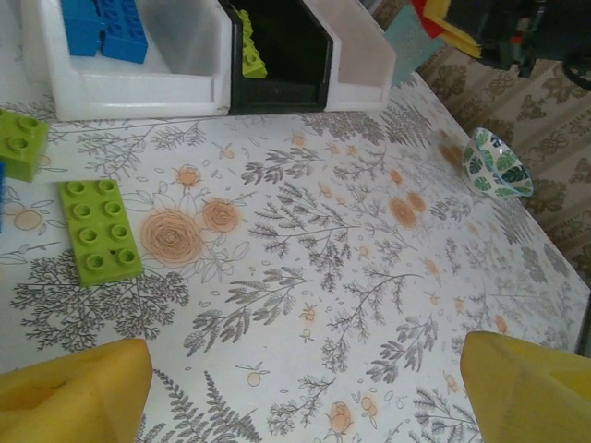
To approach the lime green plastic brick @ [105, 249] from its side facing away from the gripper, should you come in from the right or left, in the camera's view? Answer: left
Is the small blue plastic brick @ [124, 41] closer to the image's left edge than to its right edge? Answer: yes
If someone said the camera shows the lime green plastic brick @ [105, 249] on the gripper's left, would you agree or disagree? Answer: agree
